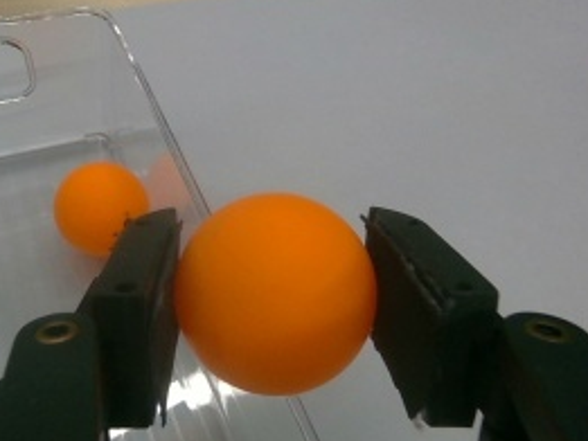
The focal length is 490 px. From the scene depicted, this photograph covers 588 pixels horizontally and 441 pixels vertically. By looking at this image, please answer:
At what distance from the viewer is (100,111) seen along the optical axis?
24.5cm

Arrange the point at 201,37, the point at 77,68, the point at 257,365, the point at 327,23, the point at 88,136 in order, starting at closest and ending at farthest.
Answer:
the point at 257,365 → the point at 77,68 → the point at 88,136 → the point at 201,37 → the point at 327,23

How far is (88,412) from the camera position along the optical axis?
0.174 ft

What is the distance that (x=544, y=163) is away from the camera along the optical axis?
33.5 cm

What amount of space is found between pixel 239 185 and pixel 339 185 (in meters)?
0.057

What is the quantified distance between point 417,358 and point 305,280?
2.1cm

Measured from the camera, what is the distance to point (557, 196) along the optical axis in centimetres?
32.0

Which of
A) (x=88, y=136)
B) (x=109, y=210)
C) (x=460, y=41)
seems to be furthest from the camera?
(x=460, y=41)

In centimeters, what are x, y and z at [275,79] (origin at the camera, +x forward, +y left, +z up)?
(31.6, 1.3, 9.1)

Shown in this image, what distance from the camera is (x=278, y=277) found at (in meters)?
0.081

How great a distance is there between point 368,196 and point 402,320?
202 mm

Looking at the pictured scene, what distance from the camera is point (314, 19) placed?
1.185ft

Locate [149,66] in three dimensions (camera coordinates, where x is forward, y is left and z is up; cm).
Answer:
(29.4, 9.0, 9.6)

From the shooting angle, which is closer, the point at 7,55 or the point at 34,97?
the point at 7,55

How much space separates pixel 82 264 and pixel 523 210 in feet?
0.816

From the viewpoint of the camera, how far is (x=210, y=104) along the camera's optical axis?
0.290m

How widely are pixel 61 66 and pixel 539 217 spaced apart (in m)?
0.273

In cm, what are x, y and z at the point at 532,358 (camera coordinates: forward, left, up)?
(6.5, -2.9, -1.7)

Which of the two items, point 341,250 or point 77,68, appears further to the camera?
point 77,68

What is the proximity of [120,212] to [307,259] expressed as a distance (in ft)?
0.426

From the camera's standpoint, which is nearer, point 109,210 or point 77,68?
point 109,210

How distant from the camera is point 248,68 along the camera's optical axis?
0.315 m

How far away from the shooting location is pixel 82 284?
0.209 meters
